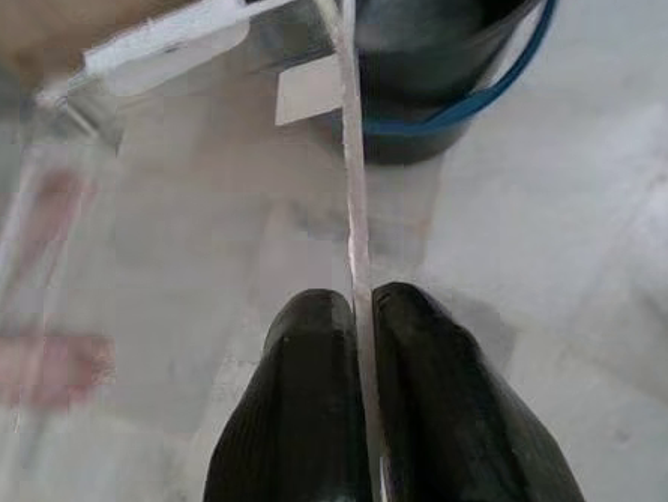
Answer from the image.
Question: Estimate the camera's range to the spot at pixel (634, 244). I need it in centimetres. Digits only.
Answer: 69.8

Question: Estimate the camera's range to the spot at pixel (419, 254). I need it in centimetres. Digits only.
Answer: 71.8

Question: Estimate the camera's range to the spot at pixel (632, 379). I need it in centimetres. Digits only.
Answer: 66.0

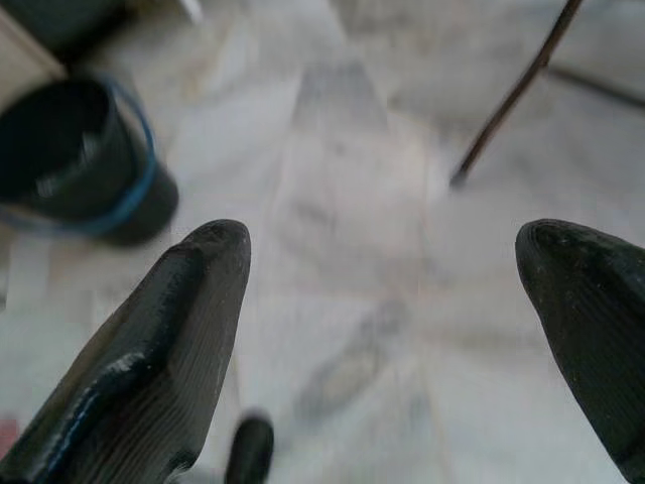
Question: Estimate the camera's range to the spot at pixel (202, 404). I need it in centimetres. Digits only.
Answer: 7.0

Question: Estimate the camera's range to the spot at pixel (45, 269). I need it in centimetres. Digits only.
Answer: 90.5

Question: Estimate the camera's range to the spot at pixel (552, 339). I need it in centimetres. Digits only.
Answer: 8.7

